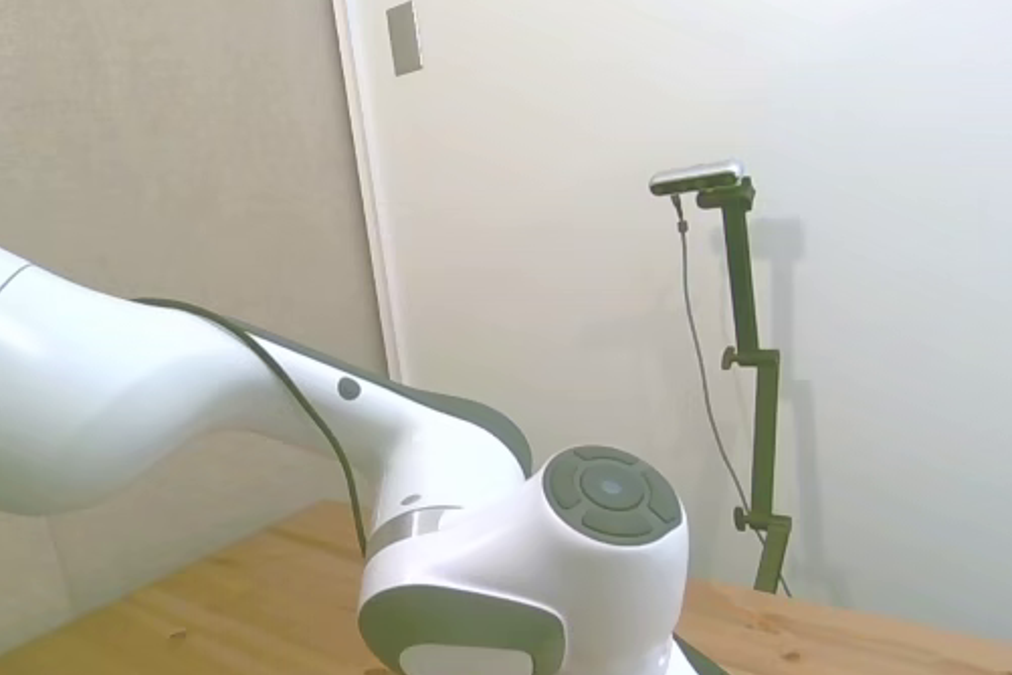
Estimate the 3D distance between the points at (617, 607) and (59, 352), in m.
0.282
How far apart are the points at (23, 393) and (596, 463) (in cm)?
26.4
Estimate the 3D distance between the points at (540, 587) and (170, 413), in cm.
19.7
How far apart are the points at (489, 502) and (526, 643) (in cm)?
7.3
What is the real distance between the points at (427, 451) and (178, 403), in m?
0.152
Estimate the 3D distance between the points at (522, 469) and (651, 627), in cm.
12.6
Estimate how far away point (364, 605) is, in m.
0.420
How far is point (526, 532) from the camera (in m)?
0.391
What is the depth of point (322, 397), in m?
0.457
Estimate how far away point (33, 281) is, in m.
0.345
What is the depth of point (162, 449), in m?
0.377
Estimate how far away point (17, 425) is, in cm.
32.1
